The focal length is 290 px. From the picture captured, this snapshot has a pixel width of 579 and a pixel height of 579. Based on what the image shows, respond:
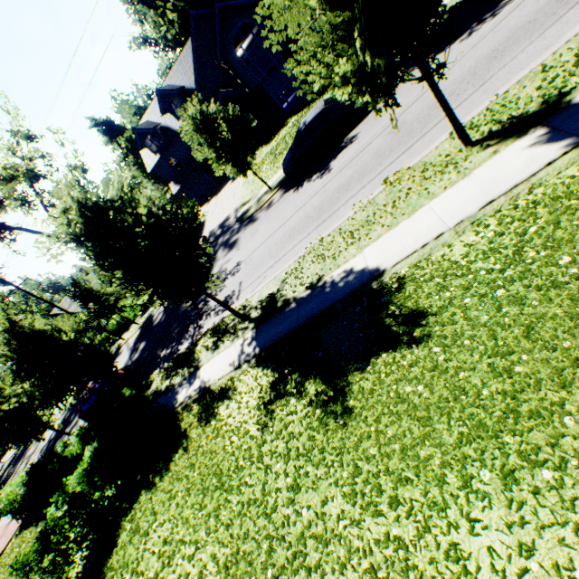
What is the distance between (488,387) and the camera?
3.41 m

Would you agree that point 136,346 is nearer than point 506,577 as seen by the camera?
No

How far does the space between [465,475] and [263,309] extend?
7.12 metres

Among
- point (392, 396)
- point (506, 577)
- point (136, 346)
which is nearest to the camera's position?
point (506, 577)

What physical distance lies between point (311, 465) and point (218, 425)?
3.65 m

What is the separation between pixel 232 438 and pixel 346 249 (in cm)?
543

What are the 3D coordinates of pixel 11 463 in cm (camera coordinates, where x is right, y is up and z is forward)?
(-3820, -2391, 3975)

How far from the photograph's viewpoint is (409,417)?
12.5 feet

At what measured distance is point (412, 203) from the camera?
22.5 feet

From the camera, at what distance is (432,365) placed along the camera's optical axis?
13.2ft

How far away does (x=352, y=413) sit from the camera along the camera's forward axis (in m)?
4.51

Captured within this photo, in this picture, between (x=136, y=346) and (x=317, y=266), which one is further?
(x=136, y=346)

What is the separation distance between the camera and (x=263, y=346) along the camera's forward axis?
813 cm

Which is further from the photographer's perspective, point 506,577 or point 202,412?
point 202,412

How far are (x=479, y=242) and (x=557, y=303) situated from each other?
1799mm

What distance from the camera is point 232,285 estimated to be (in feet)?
44.7

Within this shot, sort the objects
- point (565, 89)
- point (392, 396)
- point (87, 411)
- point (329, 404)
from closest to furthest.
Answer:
point (392, 396) → point (329, 404) → point (565, 89) → point (87, 411)

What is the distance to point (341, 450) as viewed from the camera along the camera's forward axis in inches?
166

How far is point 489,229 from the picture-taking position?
16.0 feet

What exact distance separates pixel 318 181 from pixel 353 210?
4595 mm

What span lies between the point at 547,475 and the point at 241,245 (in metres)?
15.3

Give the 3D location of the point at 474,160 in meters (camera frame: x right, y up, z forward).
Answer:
(3.92, 2.73, 6.14)

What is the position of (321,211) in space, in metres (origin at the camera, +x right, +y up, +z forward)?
(1.20, 2.93, 10.85)
